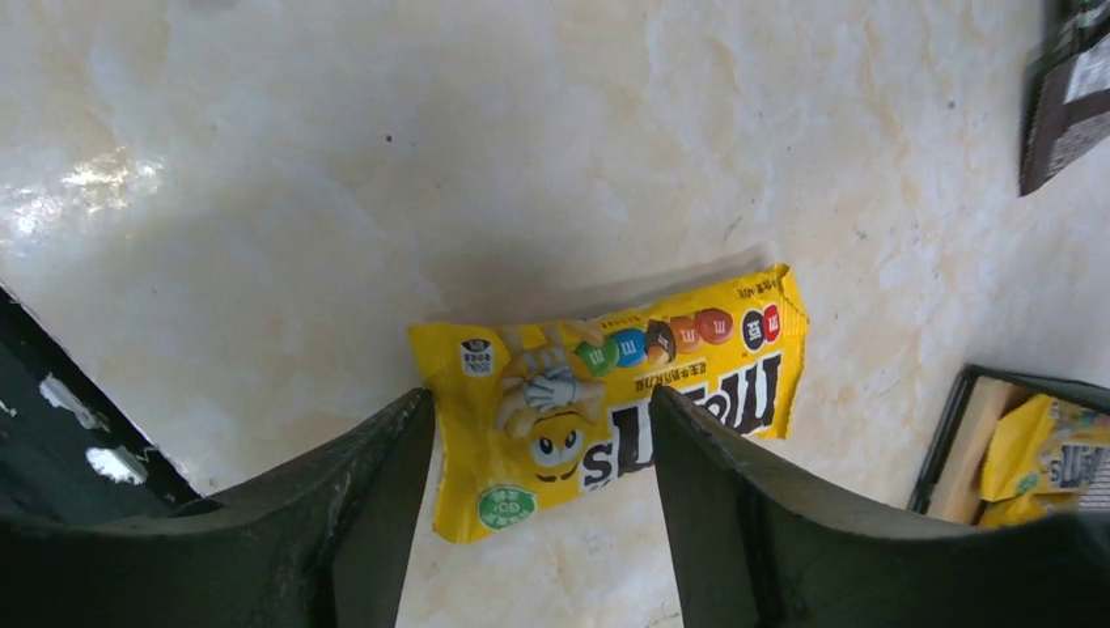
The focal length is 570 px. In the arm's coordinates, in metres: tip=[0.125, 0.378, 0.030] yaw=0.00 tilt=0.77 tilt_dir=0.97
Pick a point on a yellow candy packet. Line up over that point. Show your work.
Yellow candy packet: pixel (541, 386)
Where the gripper would land: (540, 395)
Error right in the picture: about -0.004 m
Error up in the picture: about 0.006 m
Picture right, in the arm's axes = (cos(yaw), sin(yaw)) = (cos(0.00), sin(0.00)) = (1.000, 0.000)
Picture up, in the arm's axes = (-sin(yaw), cos(yaw)) = (0.000, 1.000)
Move = error right * picture right + error up * picture up = -0.004 * (1.000, 0.000) + 0.006 * (0.000, 1.000) = (-0.004, 0.006) m
Goal = tip + move = (0.125, 0.378) + (-0.004, 0.006) = (0.121, 0.384) m
Length of the move = sqrt((-0.004)^2 + 0.006^2) = 0.007 m
Lined up before moving (within 0.02 m)? 0.007 < 0.02, so yes
